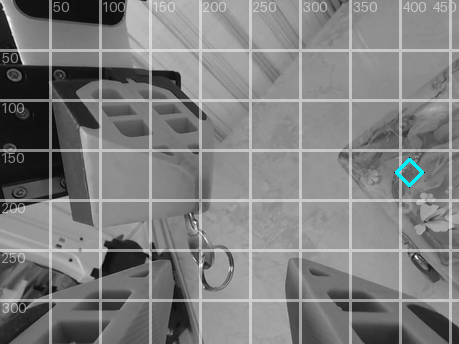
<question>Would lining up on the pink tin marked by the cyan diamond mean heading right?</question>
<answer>Yes</answer>
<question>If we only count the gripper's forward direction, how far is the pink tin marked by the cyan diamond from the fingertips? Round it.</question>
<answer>0.15 m</answer>
